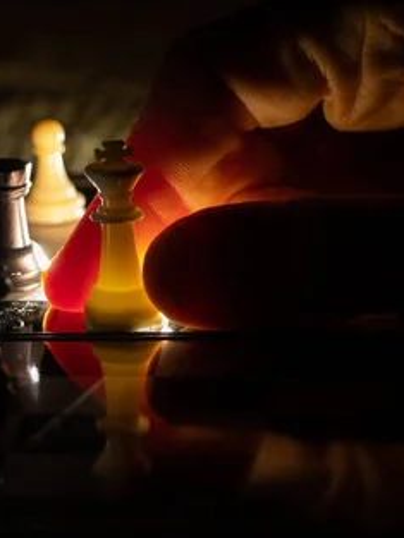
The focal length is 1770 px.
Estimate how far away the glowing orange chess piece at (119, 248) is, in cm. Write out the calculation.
Edges: (123, 141), (122, 331)
Physical size ≈ 7.0 cm
Apparent size = √((123 − 122)² + (331 − 141)²) = 190 px
Depth = focal length × physical size / apparent size = 1770 × 7.0 / 190 = 65.2 cm
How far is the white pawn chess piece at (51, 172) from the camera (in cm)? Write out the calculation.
Edges: (52, 119), (51, 226)
Physical size ≈ 5.0 cm
Apparent size = √((52 − 51)² + (226 − 119)²) = 107 px
Depth = focal length × physical size / apparent size = 1770 × 5.0 / 107 = 82.7 cm
